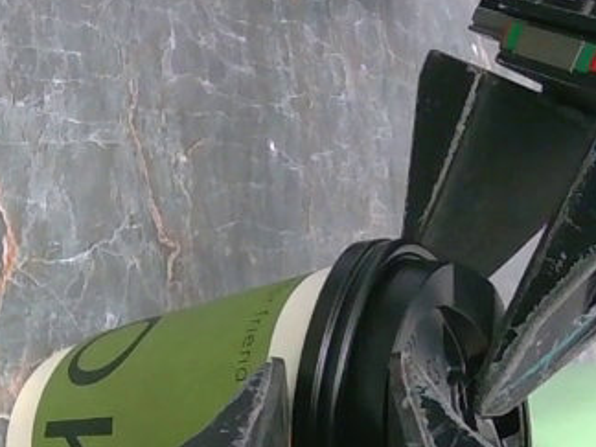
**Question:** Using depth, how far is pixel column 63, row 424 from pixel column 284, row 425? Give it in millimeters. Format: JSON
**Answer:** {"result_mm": 93}

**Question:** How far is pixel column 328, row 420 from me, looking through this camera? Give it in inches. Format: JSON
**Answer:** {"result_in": 6}

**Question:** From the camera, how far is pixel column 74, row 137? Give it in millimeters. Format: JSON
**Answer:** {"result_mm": 254}

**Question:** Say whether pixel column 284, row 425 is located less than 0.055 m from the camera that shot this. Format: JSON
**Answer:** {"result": false}

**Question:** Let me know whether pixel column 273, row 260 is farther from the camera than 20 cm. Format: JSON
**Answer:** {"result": true}

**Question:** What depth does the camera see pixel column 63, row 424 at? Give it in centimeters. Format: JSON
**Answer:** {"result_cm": 20}

